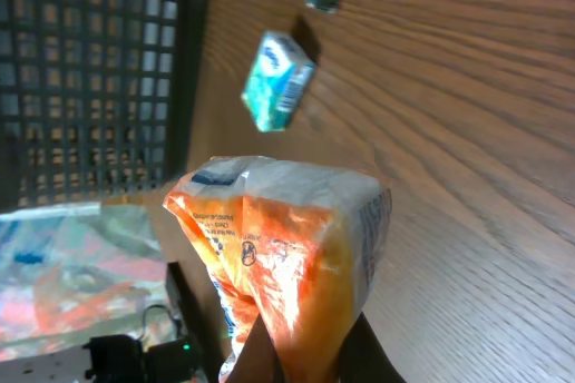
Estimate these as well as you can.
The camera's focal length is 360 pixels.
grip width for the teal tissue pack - 0.053 metres
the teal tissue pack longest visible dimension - 0.081 metres
